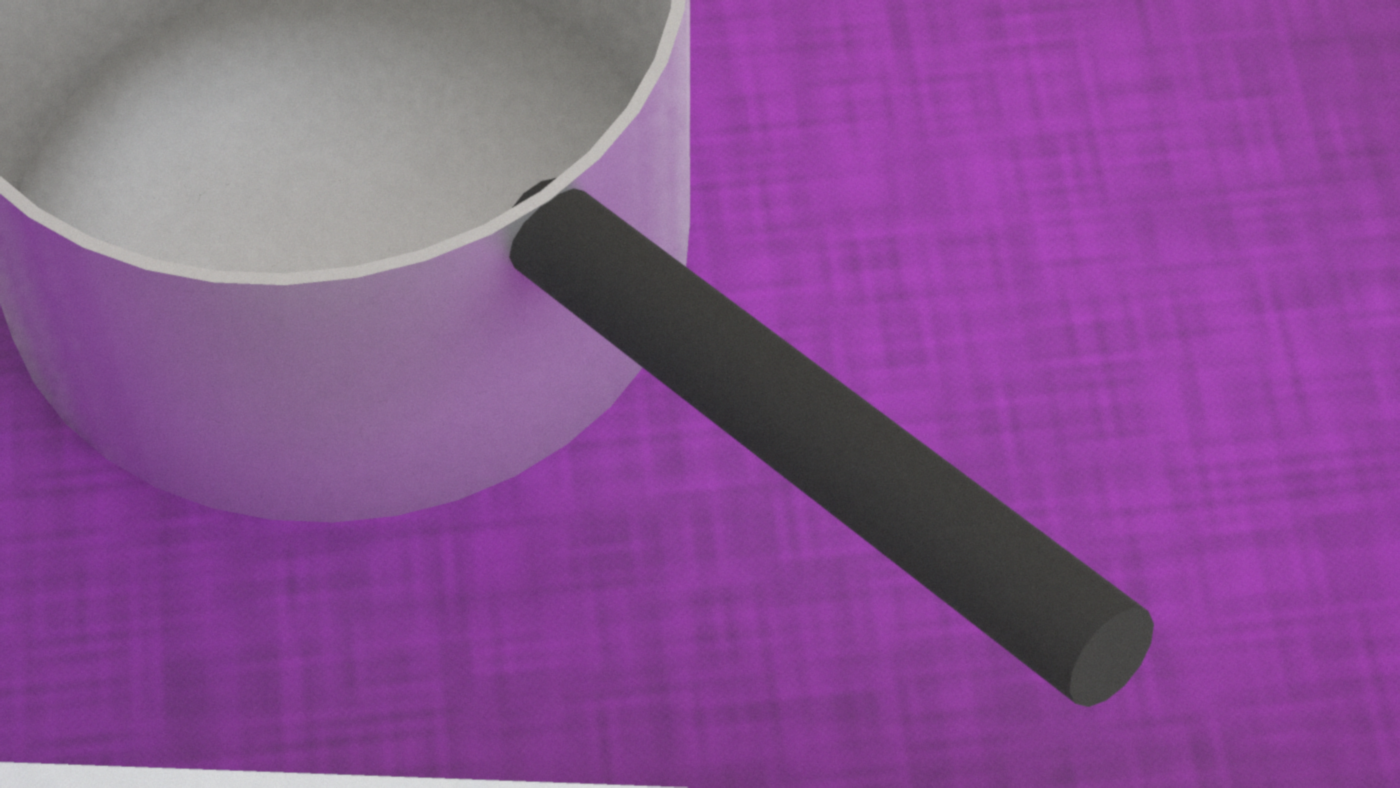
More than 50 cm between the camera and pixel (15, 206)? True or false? True.
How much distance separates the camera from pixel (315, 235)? Roughly 91.5 cm from the viewpoint.
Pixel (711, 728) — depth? Estimated at 84.1 cm.
